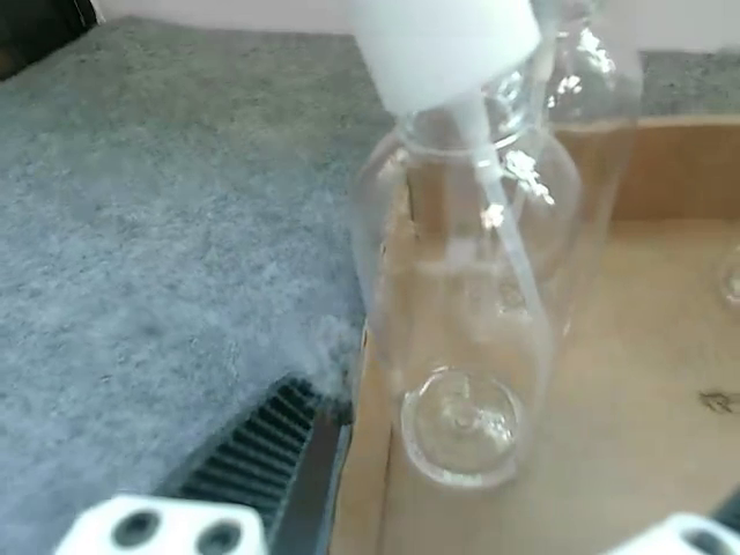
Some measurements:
depth reading for pixel (416, 110): 3 inches
excess range of pixel (186, 108) relative to pixel (170, 310): 4 inches
pixel (194, 162) observed depth: 11 inches
est. distance pixel (416, 110) to pixel (186, 108): 11 inches
pixel (171, 322) z-depth: 8 inches
pixel (279, 439) observed depth: 4 inches
pixel (135, 17) z-depth: 17 inches
